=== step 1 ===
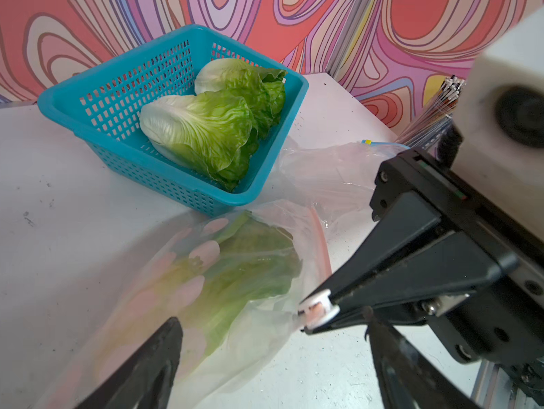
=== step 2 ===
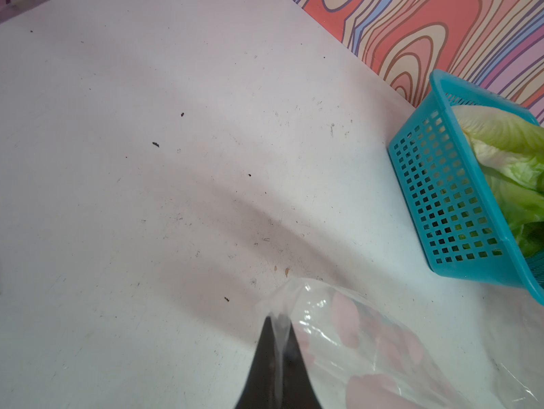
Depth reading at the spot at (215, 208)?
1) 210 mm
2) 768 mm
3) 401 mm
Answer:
1) 210 mm
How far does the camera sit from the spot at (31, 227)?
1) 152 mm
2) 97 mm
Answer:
1) 152 mm
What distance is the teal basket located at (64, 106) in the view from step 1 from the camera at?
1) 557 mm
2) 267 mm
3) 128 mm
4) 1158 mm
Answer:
2) 267 mm
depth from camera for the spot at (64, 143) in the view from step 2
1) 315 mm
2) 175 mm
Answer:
2) 175 mm
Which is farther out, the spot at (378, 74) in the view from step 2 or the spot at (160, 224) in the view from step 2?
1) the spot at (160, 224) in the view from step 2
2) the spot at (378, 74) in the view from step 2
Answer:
2) the spot at (378, 74) in the view from step 2
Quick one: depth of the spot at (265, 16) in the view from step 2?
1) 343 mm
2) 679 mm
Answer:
1) 343 mm
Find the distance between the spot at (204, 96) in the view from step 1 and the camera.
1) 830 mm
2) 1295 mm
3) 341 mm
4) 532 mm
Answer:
3) 341 mm
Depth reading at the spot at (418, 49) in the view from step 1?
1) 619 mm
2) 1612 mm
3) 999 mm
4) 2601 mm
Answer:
1) 619 mm
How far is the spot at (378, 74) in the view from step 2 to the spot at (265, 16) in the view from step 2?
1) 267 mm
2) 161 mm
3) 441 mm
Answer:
1) 267 mm
